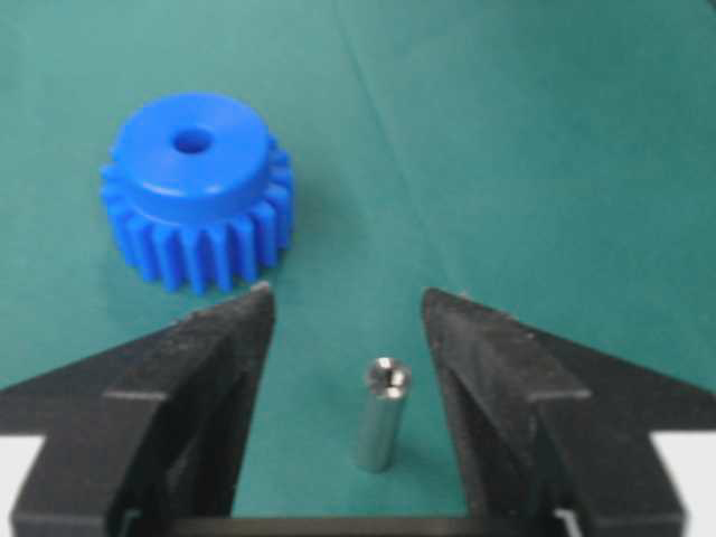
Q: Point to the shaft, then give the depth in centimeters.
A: (383, 412), 19 cm
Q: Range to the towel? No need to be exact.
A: I can't tell, because I don't see any towel.
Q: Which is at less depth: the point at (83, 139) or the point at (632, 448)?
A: It looks like the point at (632, 448) is nearer.
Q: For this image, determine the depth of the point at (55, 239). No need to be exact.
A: Roughly 26 cm.
